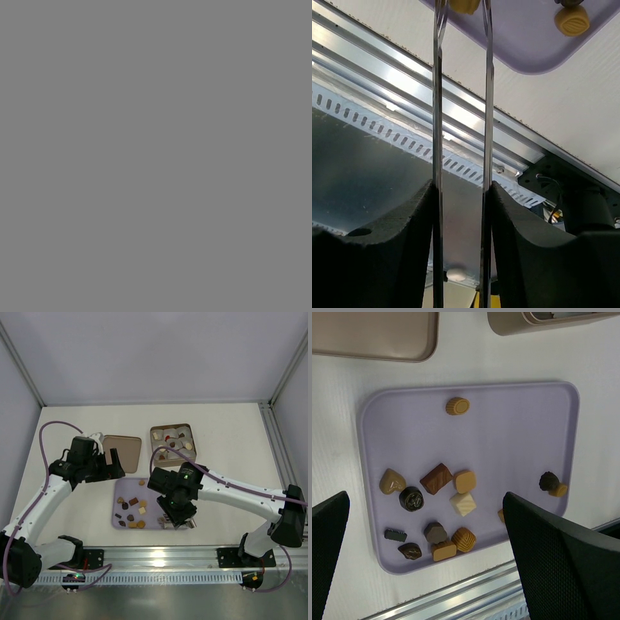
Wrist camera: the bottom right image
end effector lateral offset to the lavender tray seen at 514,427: Right: 0.115m.
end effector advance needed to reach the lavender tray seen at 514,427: 0.170m.
